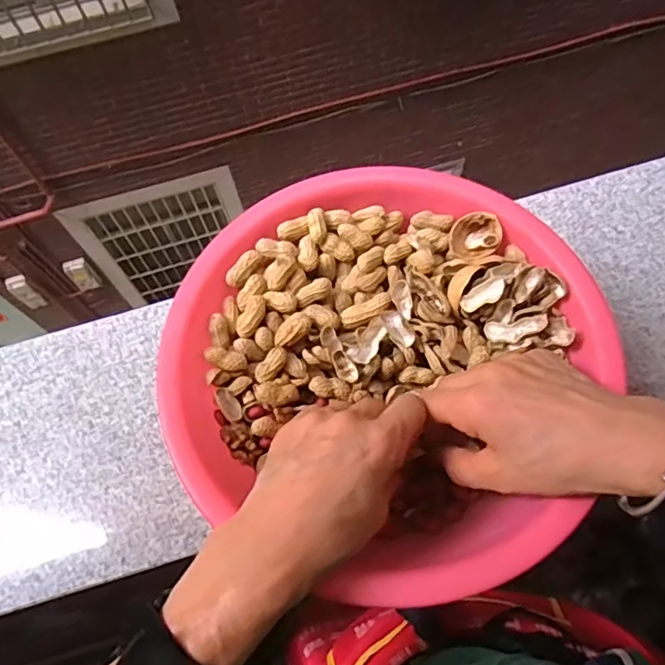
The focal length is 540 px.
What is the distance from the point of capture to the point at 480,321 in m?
0.352

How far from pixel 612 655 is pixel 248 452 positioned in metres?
0.240

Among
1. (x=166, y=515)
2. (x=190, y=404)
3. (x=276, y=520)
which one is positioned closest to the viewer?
(x=276, y=520)

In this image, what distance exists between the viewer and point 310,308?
1.179 feet

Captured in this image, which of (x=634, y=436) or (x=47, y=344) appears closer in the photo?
(x=634, y=436)

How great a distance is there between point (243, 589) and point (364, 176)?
0.880ft

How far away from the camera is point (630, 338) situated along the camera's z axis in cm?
40.7

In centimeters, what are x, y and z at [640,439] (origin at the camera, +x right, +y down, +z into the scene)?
(14.3, 5.0, 25.3)

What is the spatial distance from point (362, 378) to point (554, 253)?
5.72 inches

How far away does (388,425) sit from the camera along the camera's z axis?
280mm

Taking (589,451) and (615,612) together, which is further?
(615,612)

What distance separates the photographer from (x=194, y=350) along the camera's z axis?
1.124 feet

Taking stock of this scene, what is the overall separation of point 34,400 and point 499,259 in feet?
1.167

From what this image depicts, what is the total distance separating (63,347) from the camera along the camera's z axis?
0.432 m

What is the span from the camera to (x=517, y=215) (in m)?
0.356

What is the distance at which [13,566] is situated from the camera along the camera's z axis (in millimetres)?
367

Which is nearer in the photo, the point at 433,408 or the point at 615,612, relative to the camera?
the point at 433,408

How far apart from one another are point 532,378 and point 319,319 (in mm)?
139

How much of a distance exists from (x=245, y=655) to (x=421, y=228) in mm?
274

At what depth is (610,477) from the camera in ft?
0.833

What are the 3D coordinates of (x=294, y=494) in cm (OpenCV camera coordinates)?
(-1.8, 7.7, 26.0)

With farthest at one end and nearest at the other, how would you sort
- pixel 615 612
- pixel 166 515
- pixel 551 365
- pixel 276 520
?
pixel 615 612 > pixel 166 515 > pixel 551 365 > pixel 276 520

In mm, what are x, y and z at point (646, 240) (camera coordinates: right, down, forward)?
(253, -74, 437)
